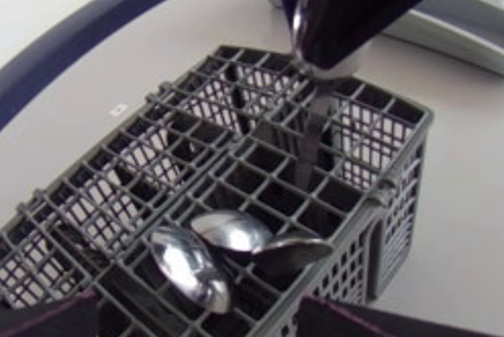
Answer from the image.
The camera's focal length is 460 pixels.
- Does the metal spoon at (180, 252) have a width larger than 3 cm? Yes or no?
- No
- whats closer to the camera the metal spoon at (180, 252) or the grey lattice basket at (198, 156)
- The metal spoon.
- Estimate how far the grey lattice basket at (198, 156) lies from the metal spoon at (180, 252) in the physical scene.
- About 8.6 cm apart.
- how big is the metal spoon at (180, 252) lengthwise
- I'd put the metal spoon at (180, 252) at 3.7 cm.
